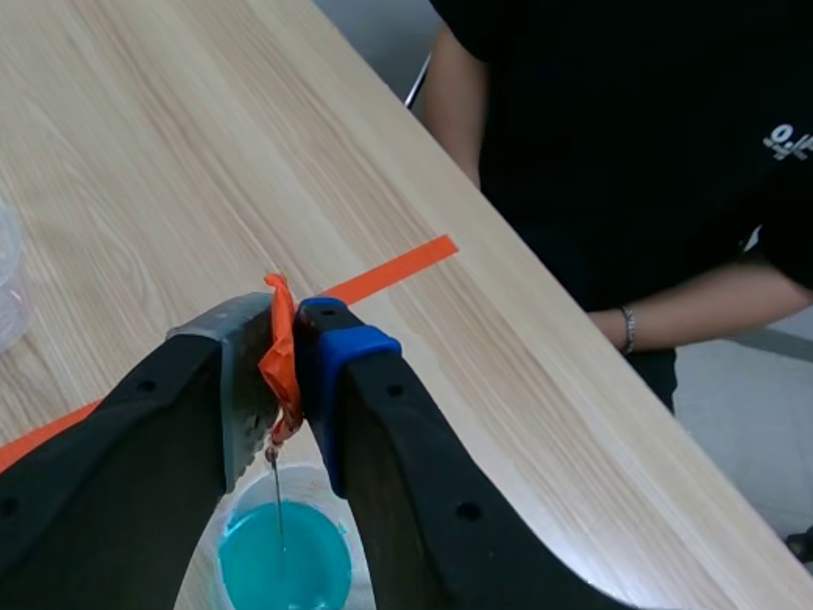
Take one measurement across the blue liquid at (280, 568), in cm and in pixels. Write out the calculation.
Real size ≈ 7.4 cm
Endpoints: (230, 598), (341, 534)
Size in pixels = √((341 − 230)² + (598 − 534)²) = 128 px
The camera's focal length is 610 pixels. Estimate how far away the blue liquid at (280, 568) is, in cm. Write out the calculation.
Depth = focal length × real size ÷ size in pixels = 610 × 7.4 ÷ 128 = 35.3 cm
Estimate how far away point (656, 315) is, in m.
0.676
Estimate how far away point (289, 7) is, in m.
0.655
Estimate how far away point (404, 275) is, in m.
0.517
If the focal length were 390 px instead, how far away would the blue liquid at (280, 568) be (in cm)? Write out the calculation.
Depth = focal length × real size ÷ size in pixels = 390 × 7.4 ÷ 128 = 22.5 cm
